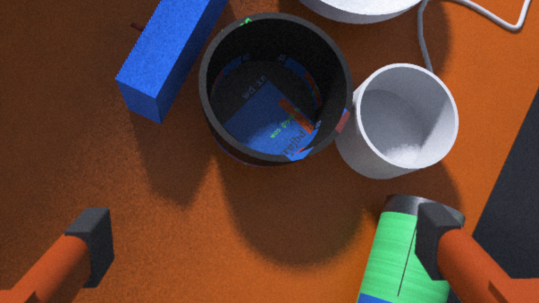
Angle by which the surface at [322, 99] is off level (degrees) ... 83
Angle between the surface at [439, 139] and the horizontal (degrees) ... 90
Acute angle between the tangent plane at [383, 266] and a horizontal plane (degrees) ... 59
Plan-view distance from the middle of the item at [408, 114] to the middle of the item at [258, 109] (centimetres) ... 11
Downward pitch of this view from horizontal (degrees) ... 75
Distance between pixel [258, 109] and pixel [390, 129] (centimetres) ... 12
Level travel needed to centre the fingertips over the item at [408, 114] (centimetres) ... 17
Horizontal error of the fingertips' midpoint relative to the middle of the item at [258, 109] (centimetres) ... 12
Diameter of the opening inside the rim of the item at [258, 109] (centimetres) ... 10
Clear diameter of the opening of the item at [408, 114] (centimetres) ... 8
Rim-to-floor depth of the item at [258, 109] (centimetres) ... 7
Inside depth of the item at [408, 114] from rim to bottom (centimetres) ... 5
